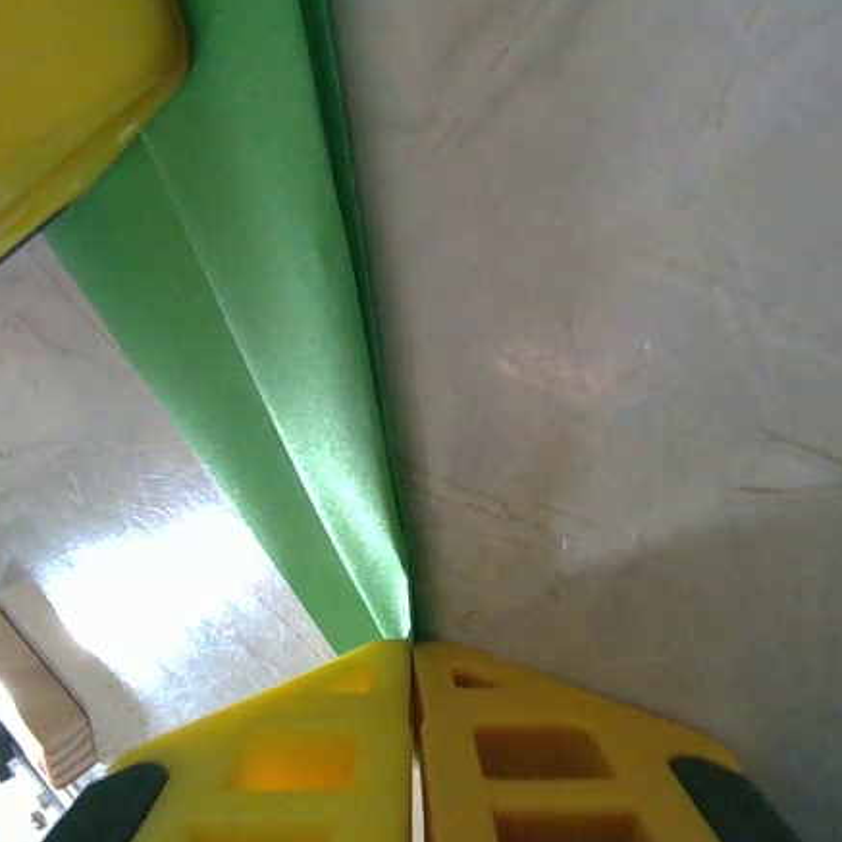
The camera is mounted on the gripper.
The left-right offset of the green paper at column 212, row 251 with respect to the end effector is 23 mm to the left.
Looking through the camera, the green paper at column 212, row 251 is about 82 mm away.
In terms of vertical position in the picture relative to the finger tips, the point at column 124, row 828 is further down.
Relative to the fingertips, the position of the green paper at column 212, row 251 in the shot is higher.
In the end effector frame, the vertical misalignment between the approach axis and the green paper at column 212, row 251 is 50 mm up.
